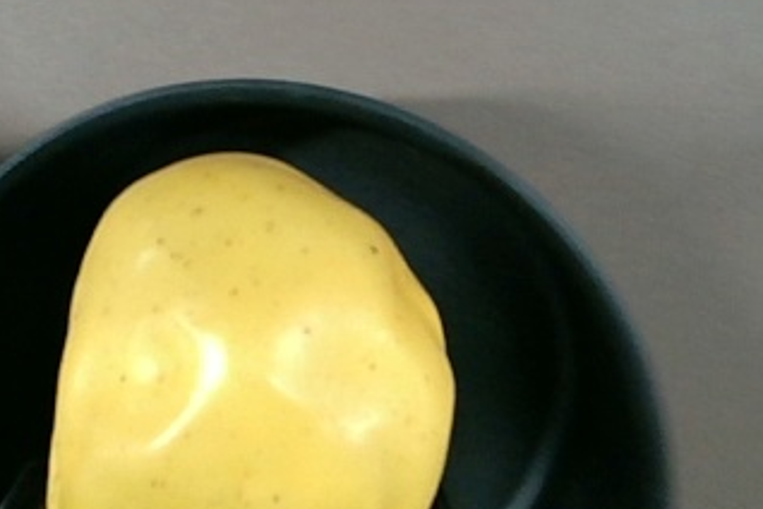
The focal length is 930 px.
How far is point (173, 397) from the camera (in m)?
0.124
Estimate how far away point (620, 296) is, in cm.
26.2
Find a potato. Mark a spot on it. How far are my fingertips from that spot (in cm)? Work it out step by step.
Where the fingertips would meet: at (230, 502), depth ~ 16.4 cm
Potato: at (255, 390), depth ~ 12.2 cm
Forward = object depth - fingertip depth = 12.2 - 16.4 = -4.2 cm
Right of the fingertips ~ 0.6 cm
Down from the fingertips ~ -3.0 cm
Distance = sqrt(forward**2 + right**2 + down**2) = sqrt((-4.2)**2 + 0.6**2 + (-3.0)**2) = 5.2 cm
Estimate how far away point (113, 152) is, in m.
0.206
